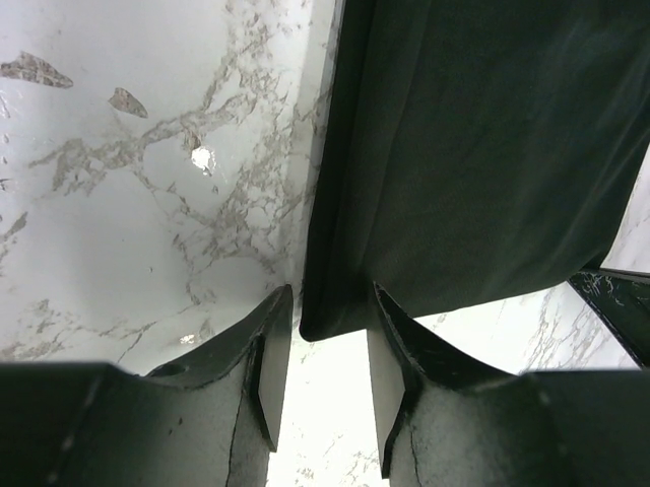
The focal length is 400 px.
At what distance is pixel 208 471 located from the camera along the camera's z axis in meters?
0.06

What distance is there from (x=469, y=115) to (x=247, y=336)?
0.413ft

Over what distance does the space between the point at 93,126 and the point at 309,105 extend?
6.3 centimetres

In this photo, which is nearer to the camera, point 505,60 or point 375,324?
point 375,324

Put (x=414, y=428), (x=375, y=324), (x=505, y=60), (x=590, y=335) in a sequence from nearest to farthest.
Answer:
(x=414, y=428) → (x=375, y=324) → (x=505, y=60) → (x=590, y=335)

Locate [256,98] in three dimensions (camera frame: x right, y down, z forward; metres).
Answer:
(-0.023, -0.044, 0.120)

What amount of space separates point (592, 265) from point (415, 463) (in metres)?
0.27

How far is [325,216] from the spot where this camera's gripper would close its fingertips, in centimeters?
2.9

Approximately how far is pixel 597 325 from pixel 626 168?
7.25 inches

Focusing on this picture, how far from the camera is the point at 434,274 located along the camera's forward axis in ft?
0.60

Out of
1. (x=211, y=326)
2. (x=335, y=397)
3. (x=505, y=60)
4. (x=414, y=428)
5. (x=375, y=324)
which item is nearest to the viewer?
(x=414, y=428)

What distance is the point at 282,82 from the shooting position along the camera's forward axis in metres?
0.12

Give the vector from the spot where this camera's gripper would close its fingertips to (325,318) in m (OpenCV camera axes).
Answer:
(-0.001, 0.011, 0.010)

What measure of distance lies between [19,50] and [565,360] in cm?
41.5

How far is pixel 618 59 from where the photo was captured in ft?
0.68

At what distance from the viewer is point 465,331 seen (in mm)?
238

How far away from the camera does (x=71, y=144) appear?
9.9 cm

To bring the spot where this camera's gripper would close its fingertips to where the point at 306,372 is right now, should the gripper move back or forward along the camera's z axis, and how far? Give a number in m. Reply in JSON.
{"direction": "forward", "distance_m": 0.025}

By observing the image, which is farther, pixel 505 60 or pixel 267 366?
pixel 505 60

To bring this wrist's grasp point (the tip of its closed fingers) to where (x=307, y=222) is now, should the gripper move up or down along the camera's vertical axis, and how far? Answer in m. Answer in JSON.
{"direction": "up", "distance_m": 0.027}

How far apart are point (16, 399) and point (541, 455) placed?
4.3cm

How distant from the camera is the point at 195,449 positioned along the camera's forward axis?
5.5 centimetres

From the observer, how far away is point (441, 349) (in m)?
0.09

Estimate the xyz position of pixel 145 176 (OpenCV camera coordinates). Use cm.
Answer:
(-5.2, -1.9, 11.1)

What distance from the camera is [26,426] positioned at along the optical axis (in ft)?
0.10

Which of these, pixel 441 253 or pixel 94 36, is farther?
pixel 441 253

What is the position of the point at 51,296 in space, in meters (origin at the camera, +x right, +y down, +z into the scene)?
(-0.076, 0.014, 0.108)
